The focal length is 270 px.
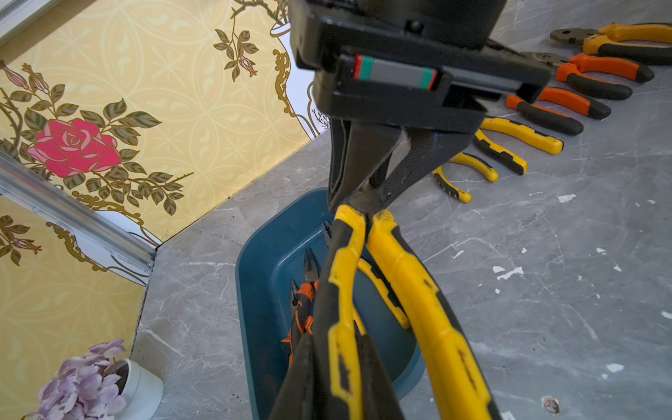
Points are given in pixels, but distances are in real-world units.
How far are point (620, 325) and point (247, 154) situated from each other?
0.601 meters

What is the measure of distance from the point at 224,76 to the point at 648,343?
61.9 centimetres

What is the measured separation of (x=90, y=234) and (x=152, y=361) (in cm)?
31.5

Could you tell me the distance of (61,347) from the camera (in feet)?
1.370

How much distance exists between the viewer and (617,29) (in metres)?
0.353

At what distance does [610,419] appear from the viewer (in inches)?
7.28

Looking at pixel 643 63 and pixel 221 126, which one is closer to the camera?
pixel 643 63

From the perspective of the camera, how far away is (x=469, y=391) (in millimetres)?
72

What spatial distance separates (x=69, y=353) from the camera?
0.422 meters

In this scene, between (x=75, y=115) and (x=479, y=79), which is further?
(x=75, y=115)

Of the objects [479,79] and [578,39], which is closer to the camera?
[479,79]

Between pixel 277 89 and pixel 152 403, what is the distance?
51.5cm

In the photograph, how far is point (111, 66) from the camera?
1.405 feet

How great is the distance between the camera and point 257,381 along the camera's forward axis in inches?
9.66

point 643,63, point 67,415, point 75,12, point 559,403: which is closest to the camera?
point 559,403

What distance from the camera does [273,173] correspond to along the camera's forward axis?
22.72 inches

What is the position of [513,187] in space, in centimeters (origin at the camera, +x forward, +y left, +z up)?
(31.0, -20.5, 2.5)

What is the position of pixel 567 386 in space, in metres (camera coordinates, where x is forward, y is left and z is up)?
(0.202, -0.169, -0.120)

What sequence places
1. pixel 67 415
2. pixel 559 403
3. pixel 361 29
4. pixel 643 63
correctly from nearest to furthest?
pixel 361 29 < pixel 559 403 < pixel 67 415 < pixel 643 63

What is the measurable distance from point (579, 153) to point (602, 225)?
0.091 m

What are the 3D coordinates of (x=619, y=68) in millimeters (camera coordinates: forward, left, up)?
(325, -349, 164)

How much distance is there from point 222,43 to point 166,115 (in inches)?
6.58

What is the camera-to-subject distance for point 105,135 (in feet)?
1.579
